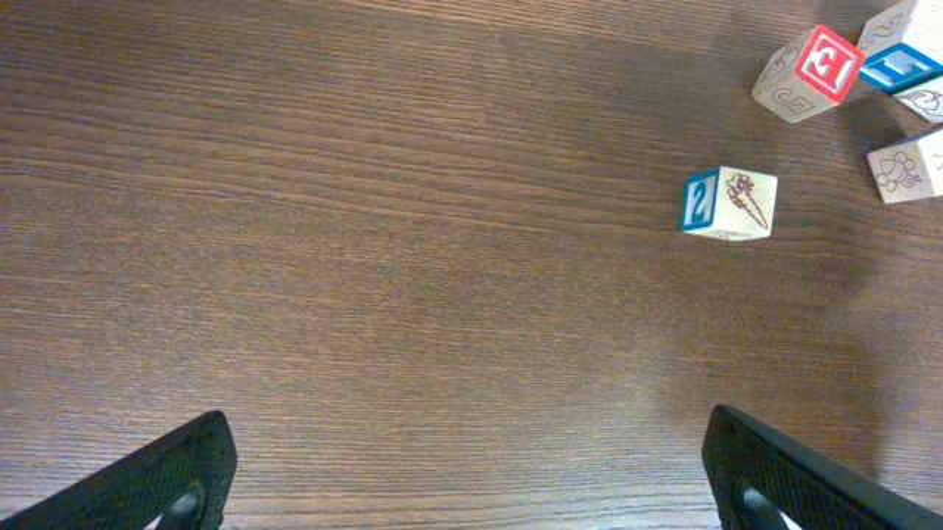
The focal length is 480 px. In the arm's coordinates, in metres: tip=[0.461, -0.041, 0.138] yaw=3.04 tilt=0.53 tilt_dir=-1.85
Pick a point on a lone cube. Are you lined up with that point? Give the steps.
Lone cube: at (728, 203)
Going straight down, the gripper lands at: (440, 350)
Gap right in the image ≈ 0.135 m
Gap up in the image ≈ 0.072 m
Image right, in the arm's axes = (cos(yaw), sin(yaw)) = (cos(3.04), sin(3.04)) = (-0.995, 0.101)
Image up, in the arm's axes = (-sin(yaw), cos(yaw)) = (-0.101, -0.995)
Move = gap right × image right + gap up × image up = 0.135 × (-0.995, 0.101) + 0.072 × (-0.101, -0.995) = (-0.142, -0.058) m
New position = tip + move = (0.461, -0.041) + (-0.142, -0.058) = (0.319, -0.099) m
Length of the move = √((-0.142)² + (-0.058)²) = 0.153 m
Lined up (within 0.02 m)? 0.153 ≥ 0.02, so no
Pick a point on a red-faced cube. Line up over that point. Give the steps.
Red-faced cube: at (828, 62)
Going straight down, the gripper lands at: (440, 350)
Gap right in the image ≈ 0.189 m
Gap up in the image ≈ 0.145 m
Image right, in the arm's axes = (cos(yaw), sin(yaw)) = (cos(3.04), sin(3.04)) = (-0.995, 0.101)
Image up, in the arm's axes = (-sin(yaw), cos(yaw)) = (-0.101, -0.995)
Move = gap right × image right + gap up × image up = 0.189 × (-0.995, 0.101) + 0.145 × (-0.101, -0.995) = (-0.203, -0.125) m
New position = tip + move = (0.461, -0.041) + (-0.203, -0.125) = (0.258, -0.166) m
Length of the move = √((-0.203)² + (-0.125)²) = 0.238 m
Lined up before the move (within 0.02 m)? 0.238 ≥ 0.02, so no
